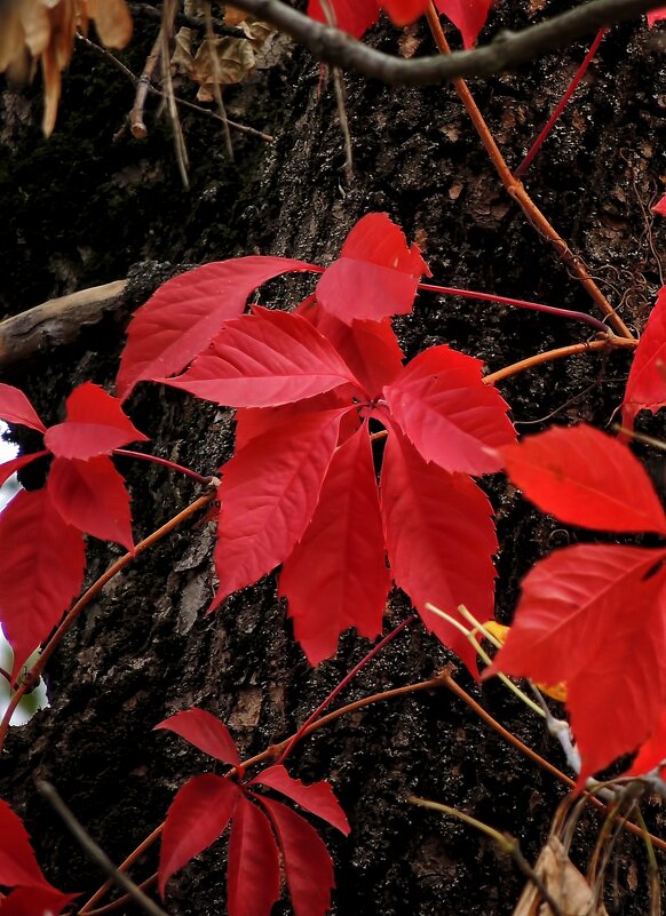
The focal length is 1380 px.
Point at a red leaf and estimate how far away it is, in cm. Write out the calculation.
Position in the image: (438, 541)
Edge pixels: (395, 431), (475, 671)
Size in pixels = sqrt((475 - 395)^2 + (671 - 431)^2) = 253 px
Real size: about 9.5 cm
Depth = focal length * real size / size in pixels = 1380 * 9.5 / 253 = 51.8 cm
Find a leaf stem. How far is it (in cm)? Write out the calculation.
Position in the image: (518, 304)
Edge pixels: (420, 284), (608, 327)
Size in pixels = sqrt((608 - 420)^2 + (327 - 284)^2) = 193 px
Real size: about 8.5 cm
Depth = focal length * real size / size in pixels = 1380 * 8.5 / 193 = 60.8 cm
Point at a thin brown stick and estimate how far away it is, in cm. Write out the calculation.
Position in the image: (143, 92)
Edge pixels: (133, 136), (158, 34)
Size in pixels = sqrt((158 - 133)^2 + (136 - 34)^2) = 105 px
Real size: about 5.0 cm
Depth = focal length * real size / size in pixels = 1380 * 5.0 / 105 = 65.7 cm
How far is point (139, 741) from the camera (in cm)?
66.6
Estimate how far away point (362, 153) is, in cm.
72.2
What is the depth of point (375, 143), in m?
0.720
